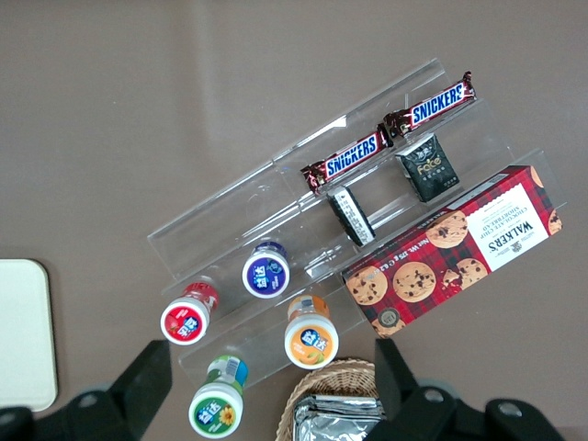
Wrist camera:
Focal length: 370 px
### What's the range from the camera to point (x=478, y=152)?
57.2 centimeters

### Work out how far point (x=531, y=185) is from the camera's viewpoint.
40.4 centimeters

### How much more distant than point (x=378, y=320) is point (x=180, y=38)?
12.2 centimeters

### In three-dimensional space, how far apart are point (x=238, y=262) and point (x=229, y=217)?
7.3 centimeters

### How far away from the viewer does point (x=229, y=217) sit?
57.9 centimeters

### What's the spatial distance between point (x=378, y=320) and point (x=180, y=38)?
49.0 centimeters

